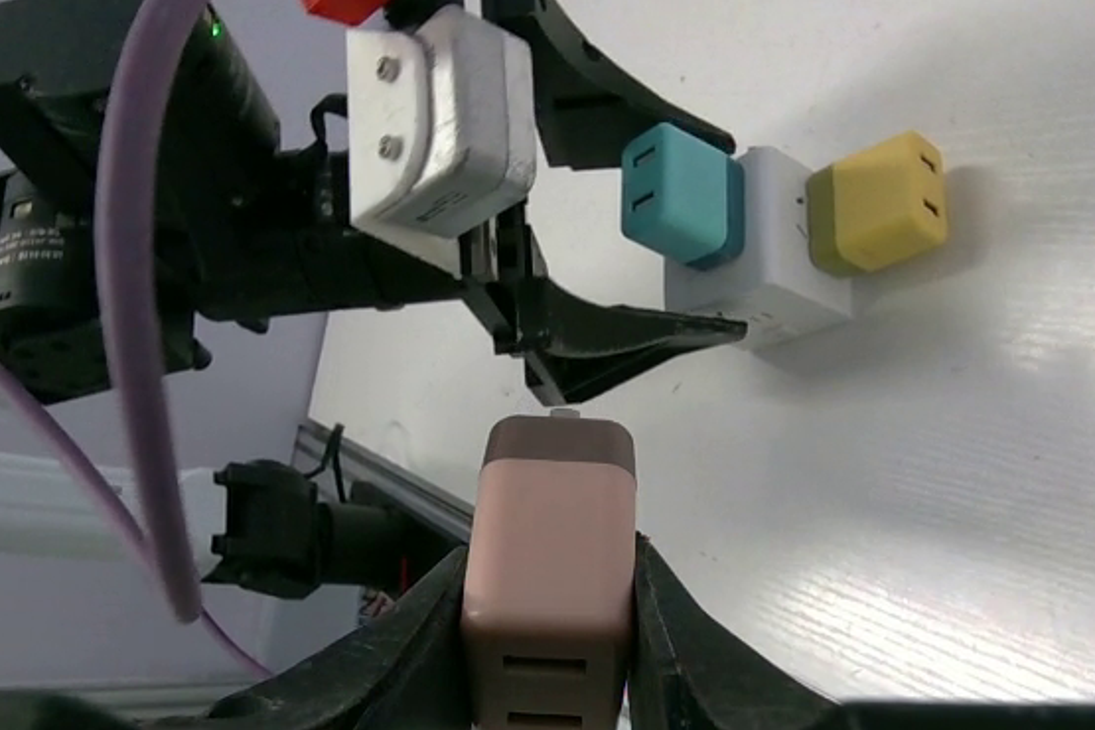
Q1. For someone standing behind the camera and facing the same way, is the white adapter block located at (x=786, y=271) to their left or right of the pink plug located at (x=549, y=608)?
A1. right

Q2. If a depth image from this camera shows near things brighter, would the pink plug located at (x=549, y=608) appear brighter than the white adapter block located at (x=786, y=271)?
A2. yes

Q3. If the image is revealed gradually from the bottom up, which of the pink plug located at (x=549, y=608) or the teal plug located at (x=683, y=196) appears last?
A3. the teal plug

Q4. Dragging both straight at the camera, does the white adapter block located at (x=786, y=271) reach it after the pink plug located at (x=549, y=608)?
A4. yes

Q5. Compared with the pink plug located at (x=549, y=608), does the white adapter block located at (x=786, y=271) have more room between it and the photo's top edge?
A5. no

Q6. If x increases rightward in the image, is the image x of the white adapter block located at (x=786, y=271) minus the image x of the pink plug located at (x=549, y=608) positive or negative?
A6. positive

